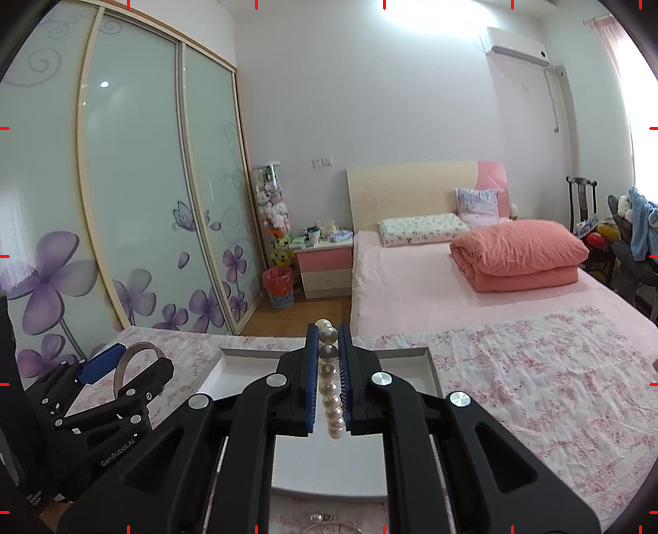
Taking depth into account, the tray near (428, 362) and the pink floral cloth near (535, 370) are 0.173 m apart.
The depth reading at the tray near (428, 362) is 0.307 m.
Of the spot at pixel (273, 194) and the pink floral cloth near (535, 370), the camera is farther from the spot at pixel (273, 194).
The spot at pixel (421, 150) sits 1.927 m from the camera.
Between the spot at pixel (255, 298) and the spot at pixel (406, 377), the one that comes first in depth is the spot at pixel (406, 377).
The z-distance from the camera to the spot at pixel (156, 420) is 0.259 m.
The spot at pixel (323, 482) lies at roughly 0.187 m from the camera.
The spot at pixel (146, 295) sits 0.993 m from the camera.
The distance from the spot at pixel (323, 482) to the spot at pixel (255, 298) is 2.074 m.
